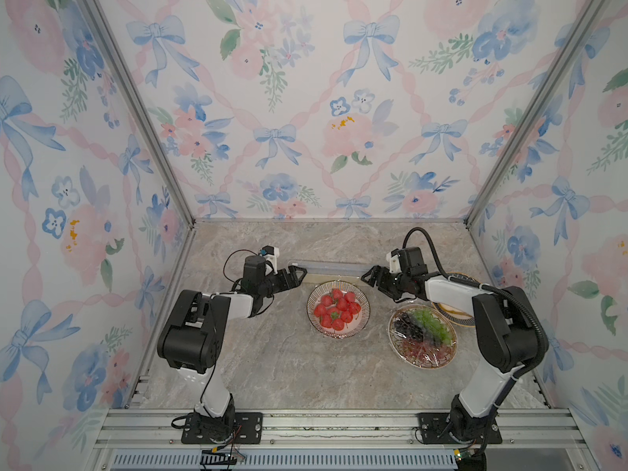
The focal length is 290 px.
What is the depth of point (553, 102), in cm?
84.8
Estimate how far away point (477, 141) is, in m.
1.000
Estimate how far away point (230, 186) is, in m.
1.143
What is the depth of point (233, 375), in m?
0.842
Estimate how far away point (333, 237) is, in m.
1.182
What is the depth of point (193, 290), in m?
1.031
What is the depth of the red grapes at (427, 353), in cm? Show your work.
Edge pixels: (401, 350), (453, 356)
Physical size ≈ 15.3 cm
Apparent size = sqrt((453 - 401)^2 + (356 - 350)^2) = 52 px
Depth = focal length * physical size / apparent size = 290 * 15.3 / 52 = 85.3 cm
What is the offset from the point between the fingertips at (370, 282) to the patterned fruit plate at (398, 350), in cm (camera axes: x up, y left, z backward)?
-18.5, -5.7, 12.6
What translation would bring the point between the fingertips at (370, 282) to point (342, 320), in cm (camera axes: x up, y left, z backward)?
-10.9, 10.2, 6.9
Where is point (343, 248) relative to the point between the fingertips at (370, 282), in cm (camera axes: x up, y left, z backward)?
11.8, 7.3, -16.0
